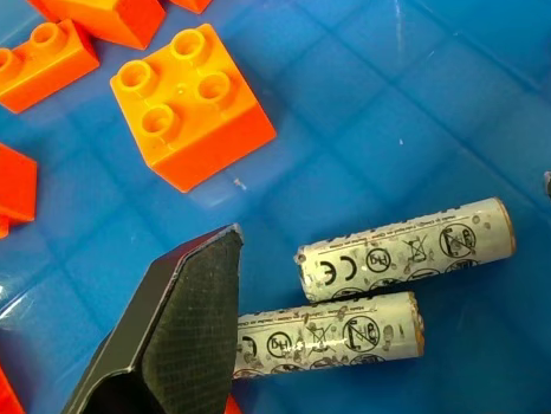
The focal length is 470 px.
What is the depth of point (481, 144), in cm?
12.6
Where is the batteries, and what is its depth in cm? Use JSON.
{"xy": [404, 248], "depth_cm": 10.8}
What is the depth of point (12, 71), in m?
0.148
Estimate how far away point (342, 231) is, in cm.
12.5
